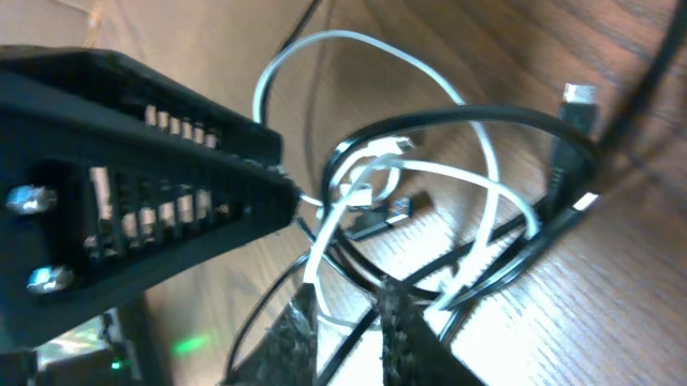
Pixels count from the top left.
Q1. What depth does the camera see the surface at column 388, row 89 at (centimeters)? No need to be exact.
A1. Approximately 19 cm.

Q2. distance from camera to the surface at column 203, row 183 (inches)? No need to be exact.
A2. 4 in.

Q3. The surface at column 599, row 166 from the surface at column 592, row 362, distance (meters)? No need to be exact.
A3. roughly 0.07 m

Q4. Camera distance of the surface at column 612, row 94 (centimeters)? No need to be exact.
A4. Its depth is about 12 cm.

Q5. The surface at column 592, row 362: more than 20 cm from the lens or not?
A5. No

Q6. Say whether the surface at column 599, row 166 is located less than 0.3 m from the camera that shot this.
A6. Yes

